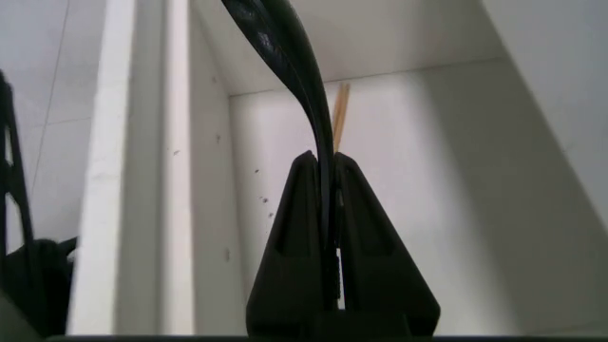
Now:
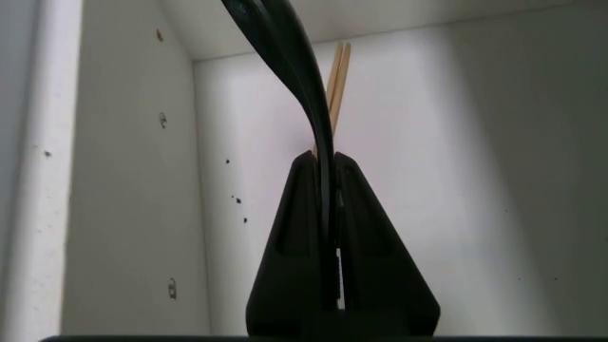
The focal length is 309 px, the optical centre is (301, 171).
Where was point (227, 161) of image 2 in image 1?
[256, 171]
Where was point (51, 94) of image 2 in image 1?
[171, 119]
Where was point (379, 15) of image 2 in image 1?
[371, 63]
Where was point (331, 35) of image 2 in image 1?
[333, 77]
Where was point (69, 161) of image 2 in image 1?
[183, 158]
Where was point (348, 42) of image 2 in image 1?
[347, 82]
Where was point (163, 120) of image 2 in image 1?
[218, 137]
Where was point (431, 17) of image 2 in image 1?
[411, 64]
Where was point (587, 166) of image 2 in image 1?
[527, 174]
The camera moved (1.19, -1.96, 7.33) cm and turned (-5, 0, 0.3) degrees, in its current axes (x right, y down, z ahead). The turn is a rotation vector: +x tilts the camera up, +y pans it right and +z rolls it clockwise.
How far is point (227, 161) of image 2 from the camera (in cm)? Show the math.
In image 1: (256, 171)
Lens distortion: small
With the camera's turn undone = (256, 171) rotated by (5, 0, -0.3) degrees = (256, 144)
Parallax in x = 256 − 227 = 29 px
Pixels from centre = 256 − 301 = -45 px
Depth = (focal length × move right − pixels from centre × move ahead) ÷ parallax = (309 × 1.19 − (-45) × 7.33) ÷ 29 = (367.71 − (-329.85)) ÷ 29 = 697.56 ÷ 29 = 24.1 cm
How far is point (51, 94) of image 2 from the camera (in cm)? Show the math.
In image 1: (171, 119)
Lens distortion: small
With the camera's turn undone = (171, 119) rotated by (5, 0, -0.3) degrees = (168, 91)
Parallax in x = 168 − 51 = 117 px
Pixels from centre = 168 − 301 = -133 px
Depth = (focal length × move right − pixels from centre × move ahead) ÷ parallax = (309 × 1.19 − (-133) × 7.33) ÷ 117 = (367.71 − (-974.89)) ÷ 117 = 1342.6 ÷ 117 = 11.5 cm
